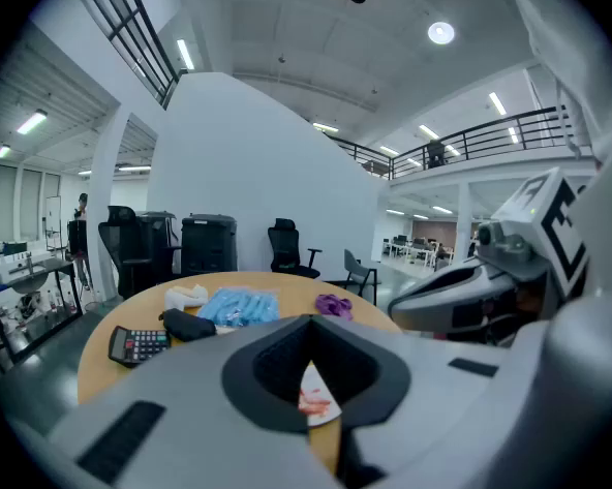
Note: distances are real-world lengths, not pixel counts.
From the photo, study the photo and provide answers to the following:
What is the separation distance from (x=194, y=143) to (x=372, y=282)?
3106 mm

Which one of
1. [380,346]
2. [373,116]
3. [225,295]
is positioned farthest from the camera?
[373,116]

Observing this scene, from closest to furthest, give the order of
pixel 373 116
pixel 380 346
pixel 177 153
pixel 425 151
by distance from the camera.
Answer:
pixel 380 346, pixel 177 153, pixel 425 151, pixel 373 116

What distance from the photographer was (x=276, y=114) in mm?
2016

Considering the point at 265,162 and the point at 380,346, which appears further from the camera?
the point at 265,162

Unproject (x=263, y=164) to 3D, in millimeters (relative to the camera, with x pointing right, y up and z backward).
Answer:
(-637, 1165, -2099)

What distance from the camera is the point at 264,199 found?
218.0 centimetres

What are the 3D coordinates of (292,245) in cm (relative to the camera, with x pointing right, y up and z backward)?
(-20.1, -1.6, -223.6)

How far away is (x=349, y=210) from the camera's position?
2698 millimetres

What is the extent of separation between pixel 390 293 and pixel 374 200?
189.2 cm

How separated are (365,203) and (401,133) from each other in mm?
3358

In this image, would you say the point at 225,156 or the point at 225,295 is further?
the point at 225,156

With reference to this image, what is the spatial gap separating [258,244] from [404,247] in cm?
531.8

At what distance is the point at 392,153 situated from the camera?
13.690 feet

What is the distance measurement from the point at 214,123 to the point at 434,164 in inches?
191.45

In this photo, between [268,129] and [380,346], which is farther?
[268,129]

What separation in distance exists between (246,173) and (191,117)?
51.53 inches

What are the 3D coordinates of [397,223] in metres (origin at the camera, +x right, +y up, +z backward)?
(3.597, 0.798, -5.558)

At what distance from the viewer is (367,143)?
13.074 ft

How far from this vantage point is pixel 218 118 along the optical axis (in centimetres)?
176.2

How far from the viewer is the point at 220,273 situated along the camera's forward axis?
0.814 meters

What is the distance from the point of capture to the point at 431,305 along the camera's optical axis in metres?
0.093

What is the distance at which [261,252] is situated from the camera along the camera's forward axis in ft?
7.417
